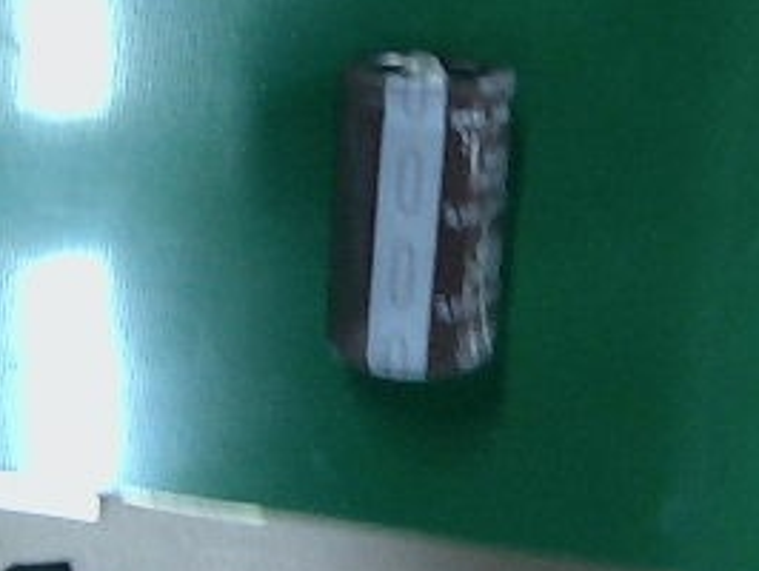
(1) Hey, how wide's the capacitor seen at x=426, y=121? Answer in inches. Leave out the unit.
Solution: 1.2
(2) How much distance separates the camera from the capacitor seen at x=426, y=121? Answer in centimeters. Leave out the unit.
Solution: 23.1
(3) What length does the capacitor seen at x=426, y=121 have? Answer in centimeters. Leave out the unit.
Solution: 5.9
